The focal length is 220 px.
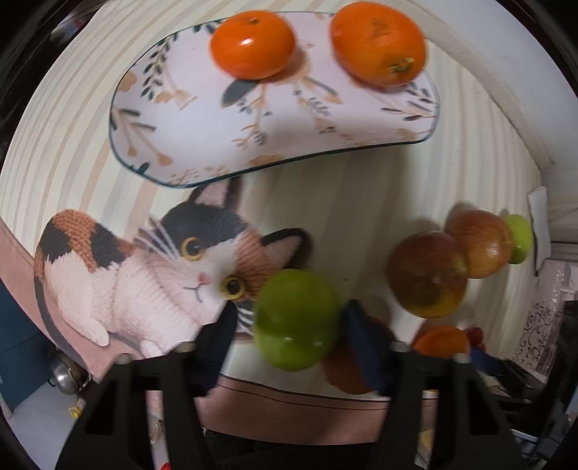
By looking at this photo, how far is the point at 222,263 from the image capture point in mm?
146

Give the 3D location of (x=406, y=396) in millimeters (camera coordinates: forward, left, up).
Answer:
(49, -35, -45)

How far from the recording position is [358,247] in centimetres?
16.0

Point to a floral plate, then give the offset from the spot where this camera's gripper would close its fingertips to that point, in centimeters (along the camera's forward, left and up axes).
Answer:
(181, 145), offset (-0.1, 7.6, 10.4)

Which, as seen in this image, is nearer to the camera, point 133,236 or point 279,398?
point 133,236

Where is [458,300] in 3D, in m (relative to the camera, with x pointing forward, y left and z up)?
(0.116, -0.114, -0.037)

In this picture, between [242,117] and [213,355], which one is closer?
[213,355]

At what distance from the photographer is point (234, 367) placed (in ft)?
0.49

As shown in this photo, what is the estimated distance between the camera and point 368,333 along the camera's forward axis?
0.280ft

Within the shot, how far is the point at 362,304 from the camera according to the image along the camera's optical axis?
16.3 centimetres

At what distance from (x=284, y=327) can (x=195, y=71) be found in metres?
0.20

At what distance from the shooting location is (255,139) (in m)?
0.14

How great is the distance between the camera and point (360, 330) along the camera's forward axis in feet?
0.29

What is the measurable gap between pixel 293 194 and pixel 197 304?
0.10 m

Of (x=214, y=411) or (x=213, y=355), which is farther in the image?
(x=214, y=411)

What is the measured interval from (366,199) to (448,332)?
0.14 m

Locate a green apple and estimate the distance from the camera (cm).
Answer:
(297, 318), 10.2 cm

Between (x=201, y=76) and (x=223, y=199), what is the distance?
108 mm

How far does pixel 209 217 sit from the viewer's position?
0.14 metres
